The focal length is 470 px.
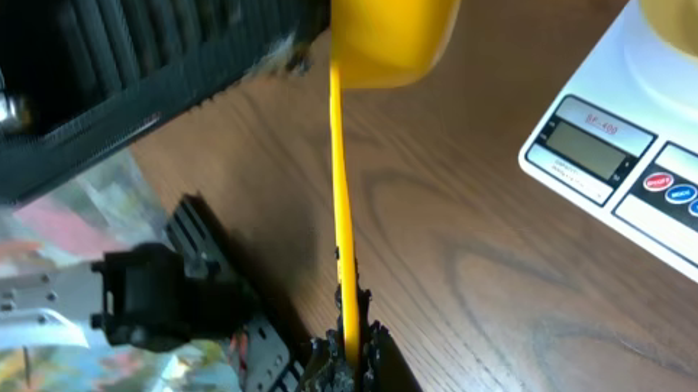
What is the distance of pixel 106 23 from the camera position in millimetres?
90

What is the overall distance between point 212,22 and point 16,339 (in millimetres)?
376

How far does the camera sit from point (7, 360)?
104.2cm

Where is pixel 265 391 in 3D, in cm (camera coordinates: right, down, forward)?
(-8.1, 19.0, 44.9)

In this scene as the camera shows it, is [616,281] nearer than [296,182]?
Yes

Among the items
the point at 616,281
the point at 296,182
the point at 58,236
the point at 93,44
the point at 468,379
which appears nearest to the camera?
the point at 93,44

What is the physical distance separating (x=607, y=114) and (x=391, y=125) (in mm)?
194

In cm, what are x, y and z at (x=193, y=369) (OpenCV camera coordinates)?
(-48.2, 53.9, 143.2)

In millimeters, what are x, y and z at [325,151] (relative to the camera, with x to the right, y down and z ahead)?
(-26, -48, 506)

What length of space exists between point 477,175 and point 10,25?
34.7 cm

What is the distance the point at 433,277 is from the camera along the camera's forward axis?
393 millimetres

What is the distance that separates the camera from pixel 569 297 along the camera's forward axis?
12.76 inches

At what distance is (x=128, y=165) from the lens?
0.980 meters

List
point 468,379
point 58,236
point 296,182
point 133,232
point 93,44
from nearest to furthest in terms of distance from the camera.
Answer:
point 93,44, point 468,379, point 296,182, point 58,236, point 133,232

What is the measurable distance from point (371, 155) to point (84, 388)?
1.162 meters

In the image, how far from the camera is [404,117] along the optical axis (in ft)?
1.478

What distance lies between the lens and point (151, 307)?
384 mm

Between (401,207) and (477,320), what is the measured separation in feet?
0.394

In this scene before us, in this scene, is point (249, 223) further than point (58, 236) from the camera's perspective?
No

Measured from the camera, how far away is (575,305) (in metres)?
0.321

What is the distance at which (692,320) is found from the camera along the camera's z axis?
0.279 m

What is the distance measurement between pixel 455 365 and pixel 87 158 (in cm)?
33.1

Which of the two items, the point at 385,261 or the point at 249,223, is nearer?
the point at 385,261
